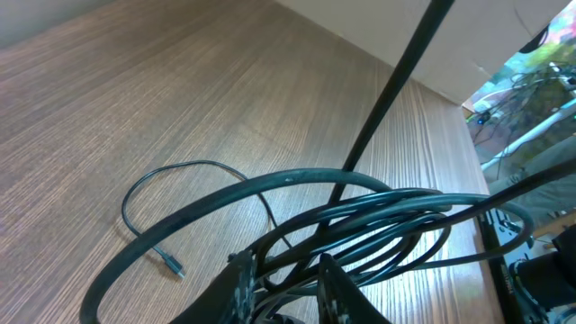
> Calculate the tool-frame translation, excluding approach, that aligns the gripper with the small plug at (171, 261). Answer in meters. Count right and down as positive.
[-0.11, 0.13]
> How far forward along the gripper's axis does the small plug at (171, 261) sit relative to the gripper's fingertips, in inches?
5
